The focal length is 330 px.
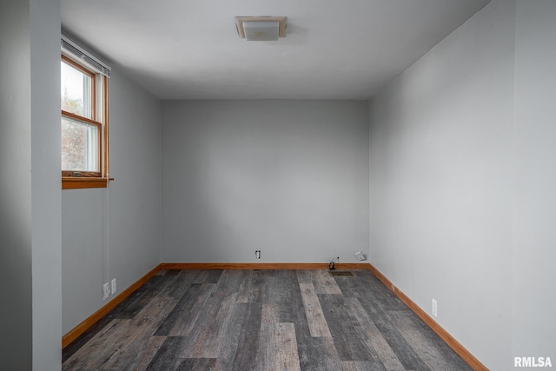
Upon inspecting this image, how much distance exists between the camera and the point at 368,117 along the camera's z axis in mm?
5133

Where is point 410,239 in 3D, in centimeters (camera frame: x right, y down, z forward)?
(141, 57, 351)

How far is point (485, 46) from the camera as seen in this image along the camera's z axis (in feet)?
7.38

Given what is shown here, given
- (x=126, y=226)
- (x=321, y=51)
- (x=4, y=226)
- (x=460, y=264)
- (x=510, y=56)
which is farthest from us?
(x=126, y=226)

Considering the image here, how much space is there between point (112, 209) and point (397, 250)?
324cm

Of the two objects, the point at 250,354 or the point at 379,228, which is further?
the point at 379,228

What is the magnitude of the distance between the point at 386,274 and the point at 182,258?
9.84ft

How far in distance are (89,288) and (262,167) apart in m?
2.84

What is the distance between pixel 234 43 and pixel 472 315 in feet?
9.49

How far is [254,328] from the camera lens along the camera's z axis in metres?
3.00

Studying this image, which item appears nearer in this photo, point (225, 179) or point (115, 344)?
point (115, 344)

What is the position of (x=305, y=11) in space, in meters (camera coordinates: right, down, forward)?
(0.20, -1.24, 2.36)

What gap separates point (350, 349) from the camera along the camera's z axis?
2.62 metres

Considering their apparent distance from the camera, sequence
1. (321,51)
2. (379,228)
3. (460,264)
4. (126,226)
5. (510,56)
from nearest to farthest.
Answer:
1. (510,56)
2. (460,264)
3. (321,51)
4. (126,226)
5. (379,228)

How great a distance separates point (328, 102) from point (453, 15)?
2756mm

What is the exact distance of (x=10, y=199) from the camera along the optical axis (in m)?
1.52

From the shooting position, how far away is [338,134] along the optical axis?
512 centimetres

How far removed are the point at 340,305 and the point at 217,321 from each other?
1.31 m

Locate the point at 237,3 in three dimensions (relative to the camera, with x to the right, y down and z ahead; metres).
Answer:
(-0.27, -1.23, 2.24)

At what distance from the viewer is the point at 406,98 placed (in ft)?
12.0

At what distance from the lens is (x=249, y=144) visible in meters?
5.12

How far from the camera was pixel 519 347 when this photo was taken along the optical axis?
1.93 meters
